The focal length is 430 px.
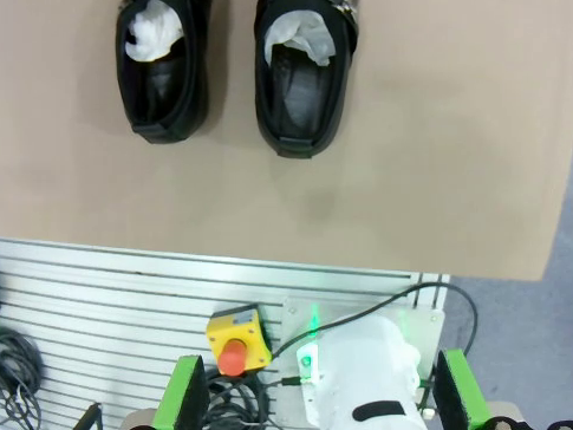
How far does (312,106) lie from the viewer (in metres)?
0.349

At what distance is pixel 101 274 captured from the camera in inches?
24.04

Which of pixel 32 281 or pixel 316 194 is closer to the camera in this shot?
pixel 316 194

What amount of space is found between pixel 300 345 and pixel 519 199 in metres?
0.367

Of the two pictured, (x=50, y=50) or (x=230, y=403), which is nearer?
(x=50, y=50)

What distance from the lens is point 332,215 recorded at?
43.4cm

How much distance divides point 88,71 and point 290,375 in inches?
19.70

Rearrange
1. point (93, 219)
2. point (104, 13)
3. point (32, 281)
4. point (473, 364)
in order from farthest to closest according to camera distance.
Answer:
point (473, 364) → point (32, 281) → point (93, 219) → point (104, 13)

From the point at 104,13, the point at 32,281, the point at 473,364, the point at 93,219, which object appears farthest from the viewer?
the point at 473,364

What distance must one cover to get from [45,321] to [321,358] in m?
0.470

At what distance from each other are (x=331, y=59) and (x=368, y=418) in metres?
0.351

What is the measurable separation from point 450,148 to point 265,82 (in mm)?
201

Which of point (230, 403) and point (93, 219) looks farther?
point (230, 403)

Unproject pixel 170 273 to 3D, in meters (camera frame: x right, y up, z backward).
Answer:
(-0.169, -0.083, -0.607)

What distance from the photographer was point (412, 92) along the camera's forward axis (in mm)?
395

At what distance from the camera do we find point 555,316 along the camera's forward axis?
1.413m

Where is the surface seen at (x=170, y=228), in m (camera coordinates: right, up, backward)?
(-0.123, -0.013, -0.444)

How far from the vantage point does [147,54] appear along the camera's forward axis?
1.102ft

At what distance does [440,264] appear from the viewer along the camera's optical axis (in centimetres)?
44.5

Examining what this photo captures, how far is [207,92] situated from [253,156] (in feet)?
0.265

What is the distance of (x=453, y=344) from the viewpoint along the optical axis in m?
1.477

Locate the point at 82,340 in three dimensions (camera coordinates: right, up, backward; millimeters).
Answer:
(-347, -206, -646)

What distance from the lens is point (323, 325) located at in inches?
23.94
